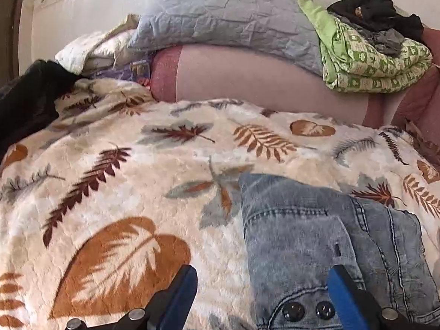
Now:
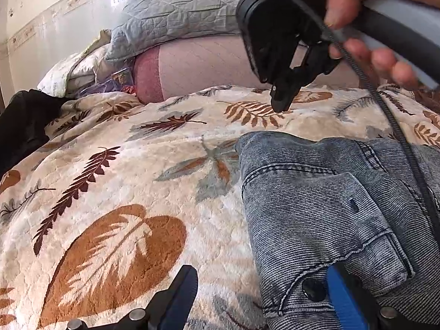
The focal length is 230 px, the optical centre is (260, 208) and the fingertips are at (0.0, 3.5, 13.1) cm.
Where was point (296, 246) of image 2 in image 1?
[284, 278]
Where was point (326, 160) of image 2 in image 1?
[320, 203]
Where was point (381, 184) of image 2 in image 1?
[363, 243]
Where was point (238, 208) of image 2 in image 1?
[236, 241]
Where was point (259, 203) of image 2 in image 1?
[259, 242]
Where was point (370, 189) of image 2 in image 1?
[353, 240]
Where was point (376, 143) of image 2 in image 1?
[367, 204]
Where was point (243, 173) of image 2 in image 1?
[245, 211]
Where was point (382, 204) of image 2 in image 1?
[360, 259]
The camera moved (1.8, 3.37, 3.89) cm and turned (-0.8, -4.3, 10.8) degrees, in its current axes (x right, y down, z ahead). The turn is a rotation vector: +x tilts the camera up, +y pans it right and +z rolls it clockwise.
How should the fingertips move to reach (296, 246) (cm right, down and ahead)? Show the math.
Same point in image 1: (284, 278)
Lens distortion: too large to triangulate
Depth ≈ 12.9 cm
Right of the camera = (x - centre x) · depth / focal length = (296 - 260) · 12.9 / 230 = 2.0 cm
Down from the camera = (y - centre y) · depth / focal length = (246 - 208) · 12.9 / 230 = 2.1 cm
Offset = (right, down, depth) - fingertips = (2.0, 2.1, 12.9) - (0.0, 3.5, 13.1) = (2.0, -1.4, -0.2) cm
Between the fingers? maybe
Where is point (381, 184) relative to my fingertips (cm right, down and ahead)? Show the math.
Same point in image 1: (363, 243)
Lens distortion: too large to triangulate
Depth ≈ 15.8 cm
Right of the camera ≈ 9.2 cm
Down from the camera ≈ -1.8 cm
Offset = (right, down, depth) - fingertips = (9.2, -1.8, 15.8) - (0.0, 3.5, 13.1) = (9.2, -5.3, 2.7) cm
Between the fingers? no
